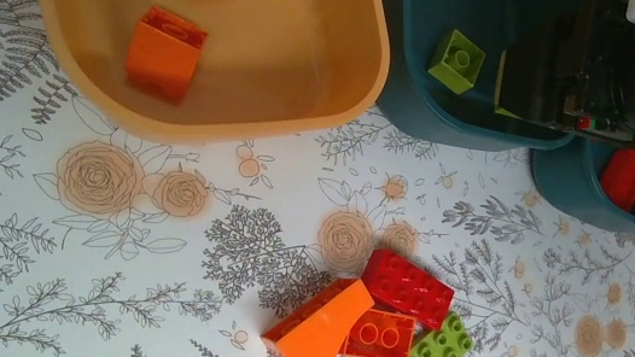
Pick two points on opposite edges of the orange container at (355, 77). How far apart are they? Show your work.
Real size ≈ 16.0 cm
Edge pixels: (50, 43), (388, 43)
Size in pixels = 388 − 50 = 338 px
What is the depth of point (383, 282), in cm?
30.7
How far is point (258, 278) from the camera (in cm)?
28.7
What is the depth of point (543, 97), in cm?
26.2
